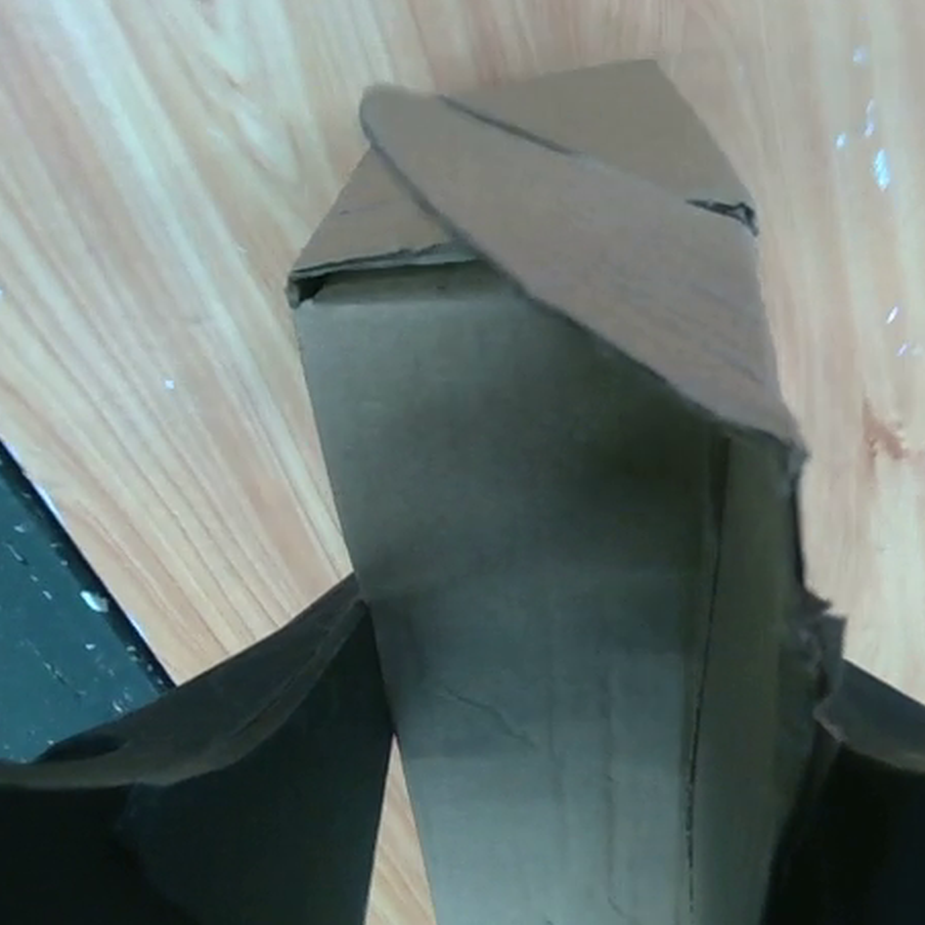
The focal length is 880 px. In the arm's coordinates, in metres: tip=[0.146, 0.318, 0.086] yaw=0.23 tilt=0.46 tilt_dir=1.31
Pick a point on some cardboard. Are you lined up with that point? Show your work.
Cardboard: pixel (559, 428)
Going straight down, the gripper lands at: (506, 580)
Gap right in the image ~ 0.001 m
Gap up in the image ~ 0.044 m
Image right, in the arm's axes = (cos(yaw), sin(yaw)) = (cos(0.23), sin(0.23)) = (0.974, 0.228)
Image up, in the arm's axes = (-sin(yaw), cos(yaw)) = (-0.228, 0.974)
Move = gap right * image right + gap up * image up = 0.001 * (0.974, 0.228) + 0.044 * (-0.228, 0.974) = (-0.009, 0.043) m
New position = tip + move = (0.146, 0.318) + (-0.009, 0.043) = (0.137, 0.361) m
Length of the move = sqrt((-0.009)**2 + 0.043**2) = 0.044 m
Lined up (within 0.02 m)? 0.044 >= 0.02, so no
